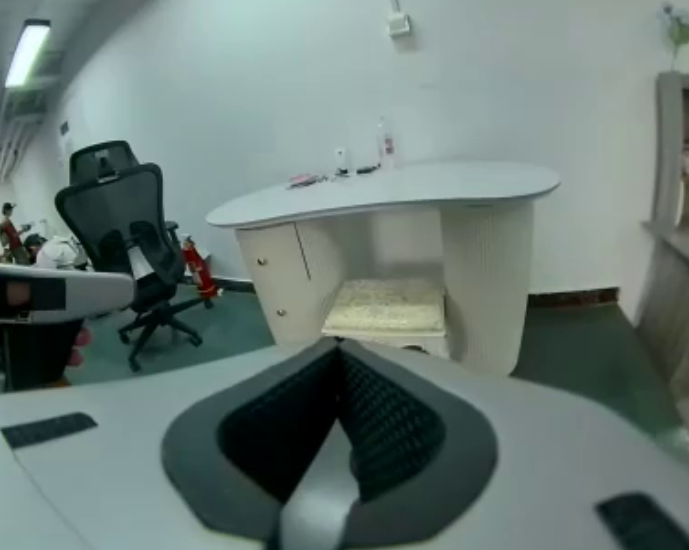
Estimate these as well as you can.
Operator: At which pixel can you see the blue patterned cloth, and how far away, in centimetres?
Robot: not found
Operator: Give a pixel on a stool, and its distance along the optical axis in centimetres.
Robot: x=388, y=306, 83.3 centimetres
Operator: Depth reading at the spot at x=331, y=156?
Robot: 115.6 centimetres
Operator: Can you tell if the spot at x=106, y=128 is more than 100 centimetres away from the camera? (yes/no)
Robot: yes
